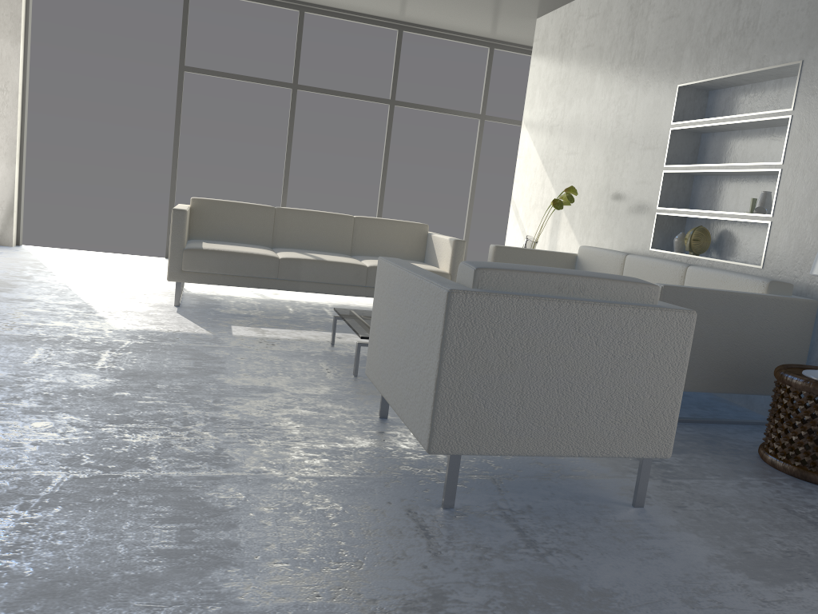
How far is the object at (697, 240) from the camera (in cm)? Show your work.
Opposite edges: (698, 225), (698, 255)
Physical span ≈ 17.2 cm
Apparent span = 255 − 225 = 30 px
Focal length ≈ 710 px
Depth = focal length × physical span ÷ apparent span = 710 × 17.2 ÷ 30 = 407.1 cm
